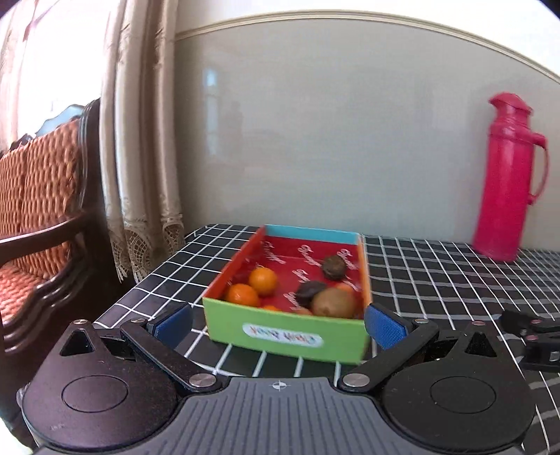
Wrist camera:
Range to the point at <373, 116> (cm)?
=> 53.4 centimeters
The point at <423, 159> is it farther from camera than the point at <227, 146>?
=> nope
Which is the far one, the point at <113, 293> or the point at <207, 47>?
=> the point at <113, 293>
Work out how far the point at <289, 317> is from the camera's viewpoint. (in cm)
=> 22.4 centimeters
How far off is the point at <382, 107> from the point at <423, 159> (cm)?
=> 15.4 centimeters
